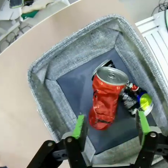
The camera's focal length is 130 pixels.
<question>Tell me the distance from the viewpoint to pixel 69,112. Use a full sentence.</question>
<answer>Seen from the camera, pixel 69,112 lies at a depth of 11.5 inches.</answer>
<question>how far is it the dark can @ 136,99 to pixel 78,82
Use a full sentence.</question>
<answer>The distance from the dark can @ 136,99 to pixel 78,82 is 5.2 inches.</answer>
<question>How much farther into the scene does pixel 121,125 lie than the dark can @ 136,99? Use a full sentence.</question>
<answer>Depth-wise, pixel 121,125 exceeds the dark can @ 136,99 by 1.6 inches.</answer>
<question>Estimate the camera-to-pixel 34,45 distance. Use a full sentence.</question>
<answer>Relative to the camera, pixel 34,45 sits at a depth of 12.7 inches.</answer>
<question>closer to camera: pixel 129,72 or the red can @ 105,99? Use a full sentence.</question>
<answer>From the camera's viewpoint, the closer of pixel 129,72 and the red can @ 105,99 is the red can @ 105,99.</answer>
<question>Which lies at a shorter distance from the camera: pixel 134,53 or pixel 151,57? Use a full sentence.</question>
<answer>Between pixel 134,53 and pixel 151,57, the one more in the foreground is pixel 151,57.</answer>
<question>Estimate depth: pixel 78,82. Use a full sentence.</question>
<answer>The z-distance from the camera to pixel 78,82 is 11.5 inches.</answer>
